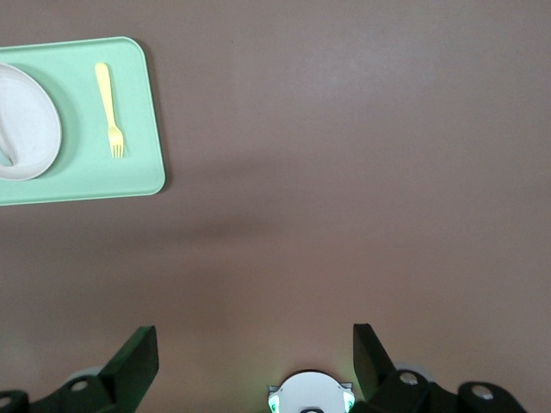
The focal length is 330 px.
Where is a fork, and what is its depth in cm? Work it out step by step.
Location: (102, 70)
Edge pixels: (101, 62), (119, 157)
Apparent size = sqrt((119 - 101)**2 + (157 - 62)**2) = 97 px
Real size ~ 16.0 cm
Depth = focal length * real size / apparent size = 330 * 16.0 / 97 = 54.4 cm
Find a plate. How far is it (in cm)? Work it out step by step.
Location: (29, 118)
Edge pixels: (30, 77), (30, 178)
Apparent size = 178 - 77 = 101 px
Real size ~ 17.9 cm
Depth = focal length * real size / apparent size = 330 * 17.9 / 101 = 58.5 cm
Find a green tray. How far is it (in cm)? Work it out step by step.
Location: (84, 172)
Edge pixels: (71, 41), (83, 199)
Apparent size = sqrt((83 - 71)**2 + (199 - 41)**2) = 158 px
Real size ~ 27.3 cm
Depth = focal length * real size / apparent size = 330 * 27.3 / 158 = 57.0 cm
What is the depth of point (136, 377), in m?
0.126
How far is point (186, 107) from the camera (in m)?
0.572
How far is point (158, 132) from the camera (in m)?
0.586
